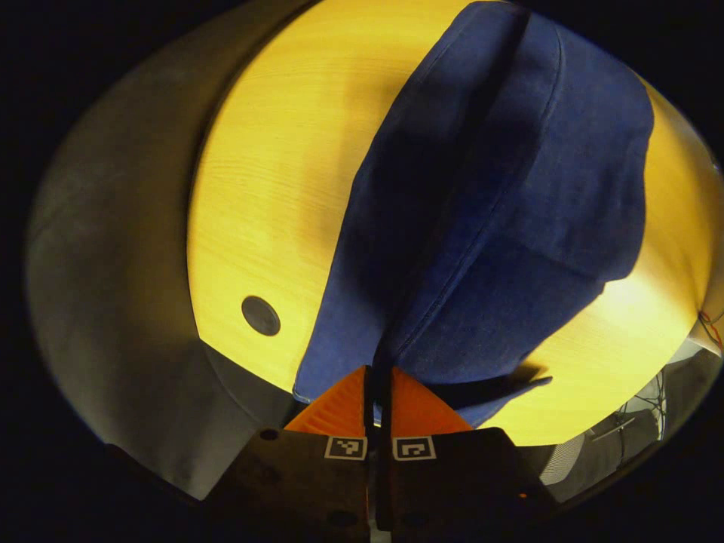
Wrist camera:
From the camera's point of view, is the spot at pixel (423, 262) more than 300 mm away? No
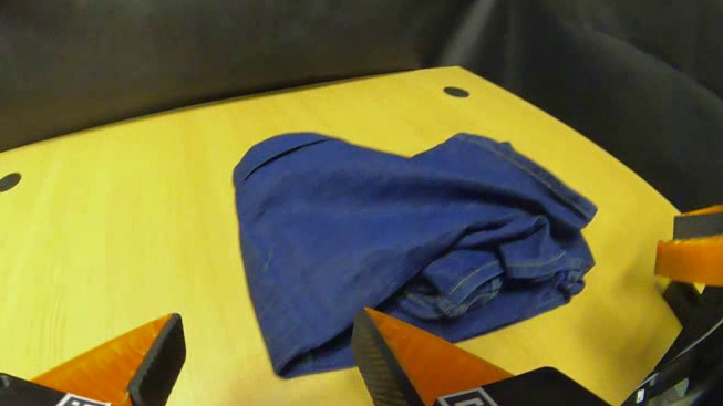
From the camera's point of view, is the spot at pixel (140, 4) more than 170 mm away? Yes
